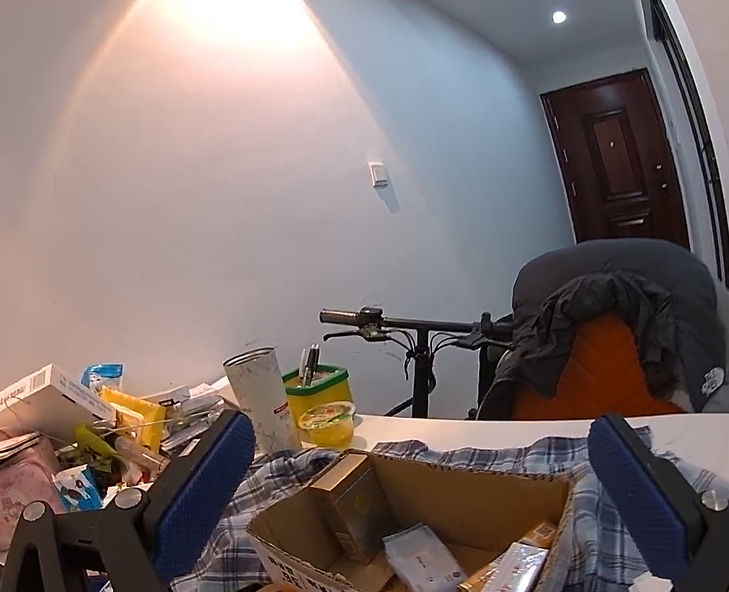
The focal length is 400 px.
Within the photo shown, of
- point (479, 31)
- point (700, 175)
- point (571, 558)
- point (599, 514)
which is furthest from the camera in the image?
point (479, 31)

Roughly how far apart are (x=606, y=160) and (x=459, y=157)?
2.284 meters

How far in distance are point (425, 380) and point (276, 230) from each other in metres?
0.611

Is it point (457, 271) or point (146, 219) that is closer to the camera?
point (146, 219)

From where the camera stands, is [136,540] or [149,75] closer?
[136,540]

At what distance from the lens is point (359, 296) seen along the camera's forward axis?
1.368 meters

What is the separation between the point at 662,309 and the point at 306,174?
1.077m

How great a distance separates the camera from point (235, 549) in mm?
317

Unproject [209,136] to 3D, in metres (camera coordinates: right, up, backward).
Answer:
(-0.446, 0.441, -0.993)

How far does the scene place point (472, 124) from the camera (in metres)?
2.169

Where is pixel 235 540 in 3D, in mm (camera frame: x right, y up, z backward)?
(-137, -240, -328)

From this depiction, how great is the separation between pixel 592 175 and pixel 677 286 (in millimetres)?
3537

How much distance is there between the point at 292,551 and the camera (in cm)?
28.4

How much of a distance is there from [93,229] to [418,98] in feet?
5.178

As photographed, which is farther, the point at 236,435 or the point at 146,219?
the point at 146,219

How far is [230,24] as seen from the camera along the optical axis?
1031 mm

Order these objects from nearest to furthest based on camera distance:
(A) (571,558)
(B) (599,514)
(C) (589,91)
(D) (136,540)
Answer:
(D) (136,540) → (A) (571,558) → (B) (599,514) → (C) (589,91)

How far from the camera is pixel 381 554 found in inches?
12.00

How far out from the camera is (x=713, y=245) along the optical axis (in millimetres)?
2092

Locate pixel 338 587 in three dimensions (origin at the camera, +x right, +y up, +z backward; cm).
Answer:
(-2.2, -17.5, -19.2)

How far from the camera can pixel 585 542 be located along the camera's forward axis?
0.226 meters

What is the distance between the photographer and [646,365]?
529mm
